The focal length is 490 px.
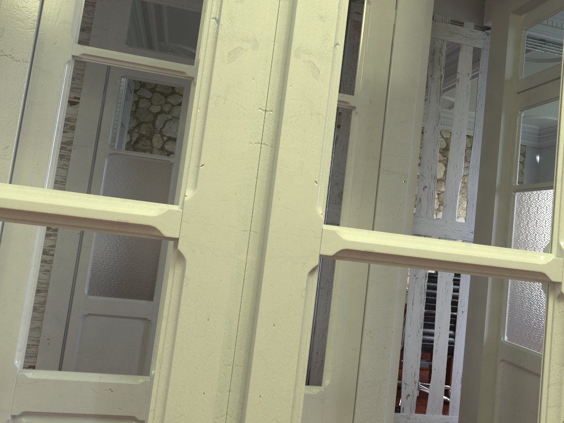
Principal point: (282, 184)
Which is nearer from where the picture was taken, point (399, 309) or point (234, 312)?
point (234, 312)

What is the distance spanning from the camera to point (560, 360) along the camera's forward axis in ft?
2.12

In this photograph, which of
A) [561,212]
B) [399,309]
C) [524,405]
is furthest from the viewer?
[524,405]

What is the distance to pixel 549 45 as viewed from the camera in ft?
8.95

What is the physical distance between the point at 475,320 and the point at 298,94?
2.70 meters

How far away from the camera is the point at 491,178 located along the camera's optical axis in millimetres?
2912

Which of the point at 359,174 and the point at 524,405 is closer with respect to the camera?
the point at 359,174

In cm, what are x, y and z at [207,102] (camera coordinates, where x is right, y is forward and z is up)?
(-9, 57, 10)

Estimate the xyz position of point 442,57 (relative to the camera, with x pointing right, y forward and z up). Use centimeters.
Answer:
(110, 333, 86)

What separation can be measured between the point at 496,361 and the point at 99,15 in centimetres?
303

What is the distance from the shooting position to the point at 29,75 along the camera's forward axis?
134 centimetres

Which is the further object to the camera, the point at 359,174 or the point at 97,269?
the point at 97,269

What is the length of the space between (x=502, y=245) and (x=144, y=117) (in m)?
2.22

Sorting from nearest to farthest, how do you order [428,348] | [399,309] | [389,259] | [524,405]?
[389,259], [399,309], [524,405], [428,348]

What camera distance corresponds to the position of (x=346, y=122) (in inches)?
124

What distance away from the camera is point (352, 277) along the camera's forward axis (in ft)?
4.86

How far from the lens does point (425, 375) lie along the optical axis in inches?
183

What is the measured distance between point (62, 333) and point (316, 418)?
1821 millimetres

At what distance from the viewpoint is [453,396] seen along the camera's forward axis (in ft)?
10.4

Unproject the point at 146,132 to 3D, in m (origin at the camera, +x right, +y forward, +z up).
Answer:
(-0.80, 2.87, 0.30)

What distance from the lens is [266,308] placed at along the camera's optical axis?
1.85 feet

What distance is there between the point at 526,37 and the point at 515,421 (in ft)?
7.15

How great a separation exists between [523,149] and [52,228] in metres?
2.71
